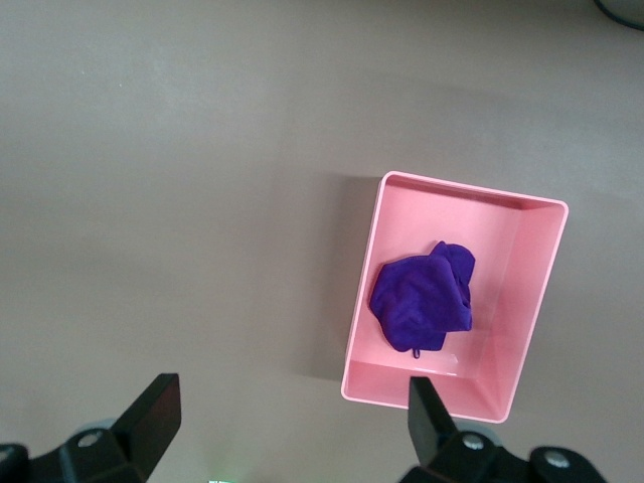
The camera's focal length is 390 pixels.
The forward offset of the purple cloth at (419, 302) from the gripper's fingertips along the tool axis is 16.2in.
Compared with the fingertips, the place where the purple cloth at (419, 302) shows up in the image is higher.
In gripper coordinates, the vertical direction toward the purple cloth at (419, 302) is down.
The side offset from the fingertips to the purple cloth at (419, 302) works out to 6.1in right.
